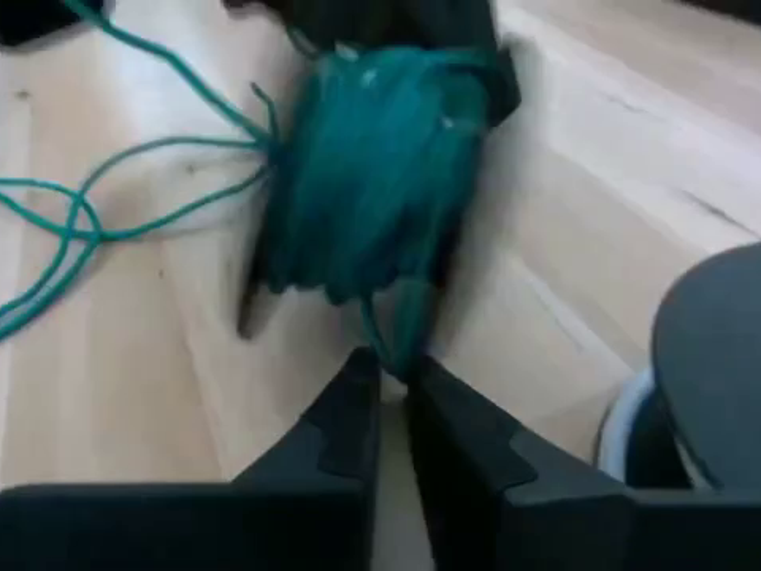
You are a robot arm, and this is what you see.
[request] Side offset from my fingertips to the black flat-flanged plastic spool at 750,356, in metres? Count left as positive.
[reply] -0.045
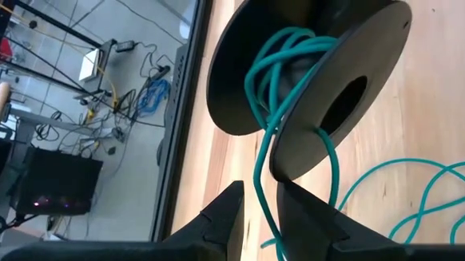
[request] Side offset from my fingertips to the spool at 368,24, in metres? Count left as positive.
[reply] -0.027
